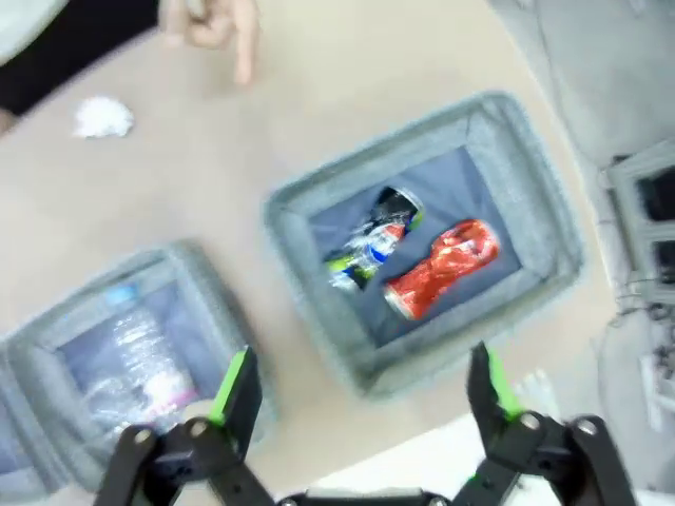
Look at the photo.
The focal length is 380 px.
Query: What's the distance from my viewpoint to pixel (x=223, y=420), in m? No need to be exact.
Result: 0.10 meters
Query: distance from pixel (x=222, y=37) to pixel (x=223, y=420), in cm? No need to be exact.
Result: 31 centimeters
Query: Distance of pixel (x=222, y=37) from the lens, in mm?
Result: 285 millimeters
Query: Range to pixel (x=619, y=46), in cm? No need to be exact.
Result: 139 centimeters
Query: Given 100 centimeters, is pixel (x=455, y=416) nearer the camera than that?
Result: yep
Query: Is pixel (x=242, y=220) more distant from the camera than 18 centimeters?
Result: yep
